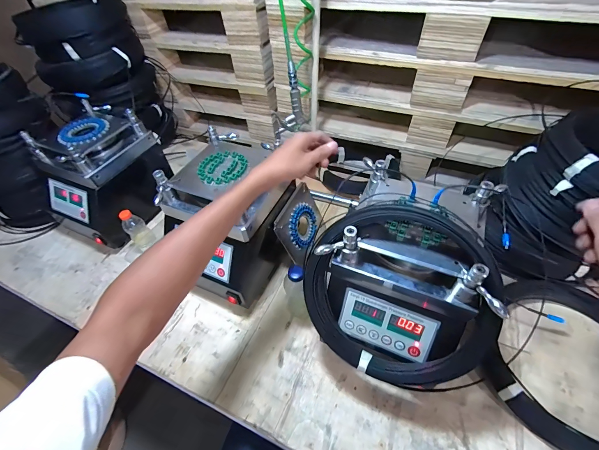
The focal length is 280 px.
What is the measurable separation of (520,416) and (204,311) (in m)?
0.654

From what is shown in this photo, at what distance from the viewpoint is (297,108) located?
76.4 cm

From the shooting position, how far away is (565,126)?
0.577m

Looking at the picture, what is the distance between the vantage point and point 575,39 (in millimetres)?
773

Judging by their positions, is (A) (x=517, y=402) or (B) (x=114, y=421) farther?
(B) (x=114, y=421)

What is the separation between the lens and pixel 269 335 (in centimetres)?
63.6

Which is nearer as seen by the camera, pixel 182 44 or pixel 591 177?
pixel 591 177

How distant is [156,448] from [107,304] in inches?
54.01

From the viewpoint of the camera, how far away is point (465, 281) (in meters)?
0.392

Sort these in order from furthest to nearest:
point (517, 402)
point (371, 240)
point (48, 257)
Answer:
point (48, 257)
point (517, 402)
point (371, 240)

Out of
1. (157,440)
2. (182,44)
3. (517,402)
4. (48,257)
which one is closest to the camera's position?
(517,402)

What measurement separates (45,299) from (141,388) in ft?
2.411

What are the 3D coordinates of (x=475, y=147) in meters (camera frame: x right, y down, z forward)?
(0.575, -0.251, 0.925)

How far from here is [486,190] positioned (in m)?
0.474

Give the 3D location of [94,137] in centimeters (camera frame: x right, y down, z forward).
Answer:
(-52.5, -22.3, 72.6)

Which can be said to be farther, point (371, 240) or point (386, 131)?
point (386, 131)

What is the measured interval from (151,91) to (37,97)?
382 mm

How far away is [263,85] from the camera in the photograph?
41.23 inches

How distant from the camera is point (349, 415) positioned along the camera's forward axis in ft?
1.735

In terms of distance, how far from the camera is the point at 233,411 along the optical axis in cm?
54.9

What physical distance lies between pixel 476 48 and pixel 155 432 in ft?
5.991

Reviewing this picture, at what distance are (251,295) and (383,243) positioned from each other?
14.28 inches

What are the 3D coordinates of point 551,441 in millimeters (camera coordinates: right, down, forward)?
(427, 367, 482)
